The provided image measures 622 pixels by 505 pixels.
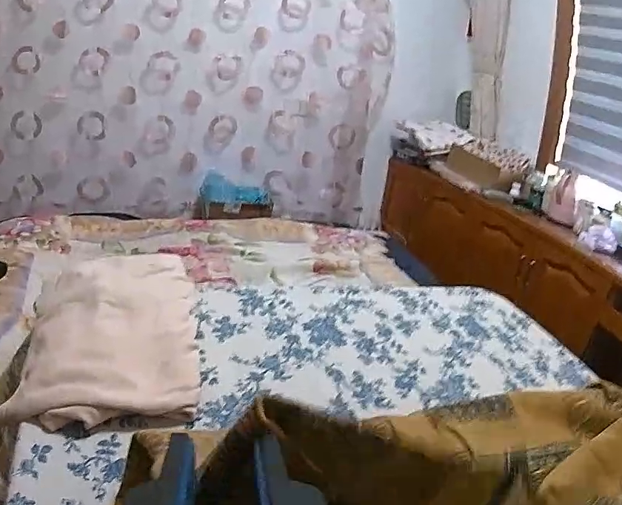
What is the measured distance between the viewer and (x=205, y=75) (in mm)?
2039

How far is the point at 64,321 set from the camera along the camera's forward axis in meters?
0.37

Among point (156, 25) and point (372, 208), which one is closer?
point (156, 25)

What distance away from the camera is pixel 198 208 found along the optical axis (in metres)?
2.21

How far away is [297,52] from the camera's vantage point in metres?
2.14

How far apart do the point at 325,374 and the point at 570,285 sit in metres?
1.37

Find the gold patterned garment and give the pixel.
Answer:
[489, 473]

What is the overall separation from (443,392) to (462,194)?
172.5cm

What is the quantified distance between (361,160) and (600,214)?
1.27 m

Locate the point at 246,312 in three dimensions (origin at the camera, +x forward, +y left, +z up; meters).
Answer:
(0.519, 0.074, -0.069)

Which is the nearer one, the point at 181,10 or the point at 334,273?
the point at 334,273

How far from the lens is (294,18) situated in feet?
6.80

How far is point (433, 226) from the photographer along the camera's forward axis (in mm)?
2218

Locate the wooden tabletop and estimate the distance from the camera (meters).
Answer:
(594, 259), 1.357 meters

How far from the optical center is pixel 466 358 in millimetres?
513

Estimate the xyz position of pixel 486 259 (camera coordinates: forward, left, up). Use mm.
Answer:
(1865, -759, -9)

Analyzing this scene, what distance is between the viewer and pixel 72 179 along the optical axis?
1.96 meters

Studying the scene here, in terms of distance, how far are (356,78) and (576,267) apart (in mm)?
1441

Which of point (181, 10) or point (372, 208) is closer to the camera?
point (181, 10)
